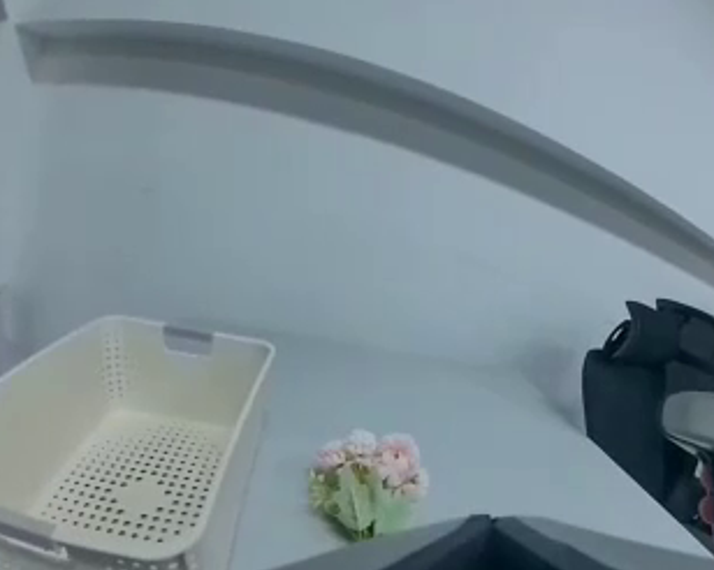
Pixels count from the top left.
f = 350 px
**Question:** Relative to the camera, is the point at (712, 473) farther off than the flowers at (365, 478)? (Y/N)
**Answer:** N

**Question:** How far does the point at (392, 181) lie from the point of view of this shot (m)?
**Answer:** ~1.054 meters

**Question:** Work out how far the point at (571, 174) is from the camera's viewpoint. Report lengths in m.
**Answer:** ~1.052 meters

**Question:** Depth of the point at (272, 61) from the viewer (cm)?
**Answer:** ~97.6 centimeters

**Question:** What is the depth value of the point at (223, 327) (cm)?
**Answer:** ~111.0 centimeters

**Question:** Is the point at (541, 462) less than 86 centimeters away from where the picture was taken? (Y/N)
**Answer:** Y

